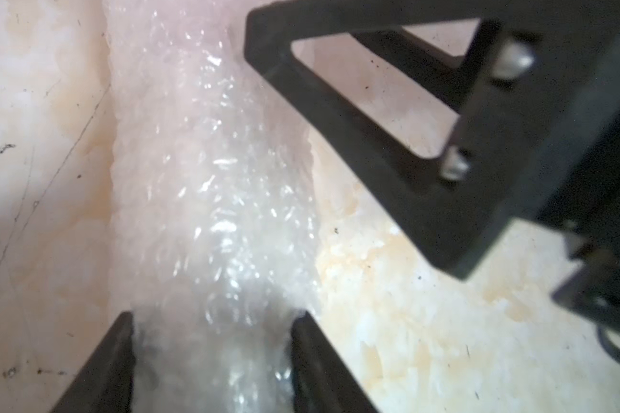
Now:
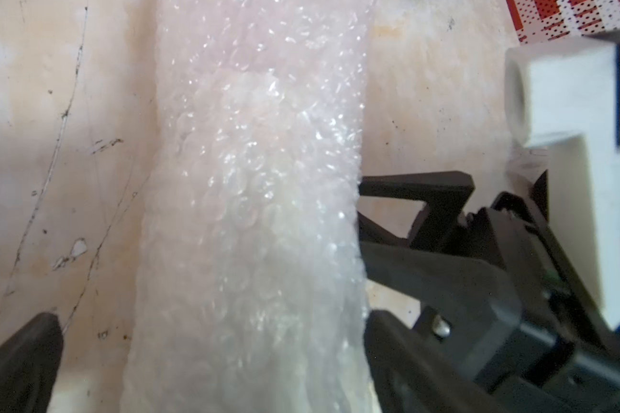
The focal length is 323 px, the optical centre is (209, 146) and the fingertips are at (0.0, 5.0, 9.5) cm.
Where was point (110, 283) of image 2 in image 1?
[13, 312]
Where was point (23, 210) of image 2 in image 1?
out of view
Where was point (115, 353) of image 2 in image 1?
[28, 391]
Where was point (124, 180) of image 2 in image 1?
[21, 190]
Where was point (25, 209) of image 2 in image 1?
out of view
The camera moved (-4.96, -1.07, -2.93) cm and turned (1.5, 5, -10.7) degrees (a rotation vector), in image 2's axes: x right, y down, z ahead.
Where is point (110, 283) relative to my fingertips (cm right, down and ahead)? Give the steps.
In image 1: (13, 312)
Lens distortion: small
Corrected for the turn = (13, 312) rotated by (-1.5, -5, 10.7) degrees = (-62, 289)
Disparity in x = -62 - 110 = -172 px
Pixels from centre = -62 - 209 = -271 px
Depth = (focal length * move right - pixels from centre * move ahead) / disparity = (323 * (-4.96) - (-271) * (-2.93)) / (-172) = (-1602.08 - 794.03) / (-172) = -2396.11 / (-172) = 13.9 cm
Right of the camera ≈ -4.3 cm
Down from the camera ≈ 5.6 cm
Offset = (right, down, depth) - fingertips = (-4.3, 5.6, 13.9) - (0.0, 5.0, 9.5) = (-4.3, 0.6, 4.4) cm
Between the fingers? no
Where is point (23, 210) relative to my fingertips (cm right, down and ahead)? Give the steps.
In image 1: out of view, so can't triangulate
Estimated depth ≈ 13.1 cm
Right of the camera ≈ -7.6 cm
Down from the camera ≈ 2.4 cm
Offset = (right, down, depth) - fingertips = (-7.6, 2.4, 13.1) - (0.0, 5.0, 9.5) = (-7.6, -2.6, 3.6) cm
Between the fingers? no
